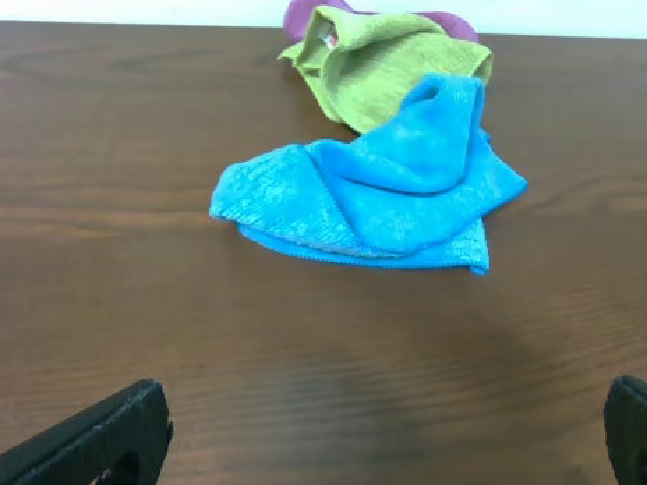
sideways offset the green cloth at 393,48 vs gripper
Roughly is fine.
Answer:
Right 1 cm
Fingertips to the blue cloth at 375,201, what's the distance? Roughly is fine.
Answer:
About 23 cm
What's the distance from my viewpoint to the green cloth at 393,48? Roughly is fine.
Answer:
About 39 cm
